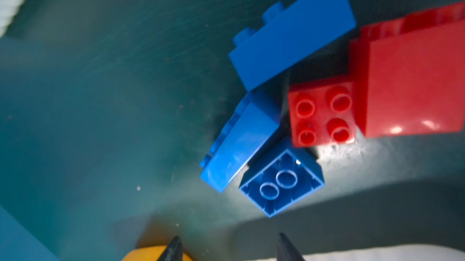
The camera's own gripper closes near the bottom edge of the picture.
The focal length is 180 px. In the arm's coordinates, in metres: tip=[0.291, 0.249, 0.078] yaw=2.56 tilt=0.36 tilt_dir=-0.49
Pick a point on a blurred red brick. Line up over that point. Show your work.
Blurred red brick: at (416, 79)
Spot straight below the gripper: (243, 188)
Offset right in the image ≈ 0.065 m
Offset up in the image ≈ 0.078 m
Image right, in the arm's axes = (cos(yaw), sin(yaw)) = (cos(2.56), sin(2.56)) = (-0.836, 0.549)
Image up, in the arm's axes = (-sin(yaw), cos(yaw)) = (-0.549, -0.836)
Move = offset right · image right + offset up · image up = 0.065 · (-0.836, 0.549) + 0.078 · (-0.549, -0.836) = (-0.097, -0.030) m
Goal = tip + move = (0.291, 0.249) + (-0.097, -0.030) = (0.194, 0.219) m
Distance to move = √((-0.097)² + (-0.030)²) = 0.102 m
Lined up already (within 0.02 m)? 0.102 ≥ 0.02, so no
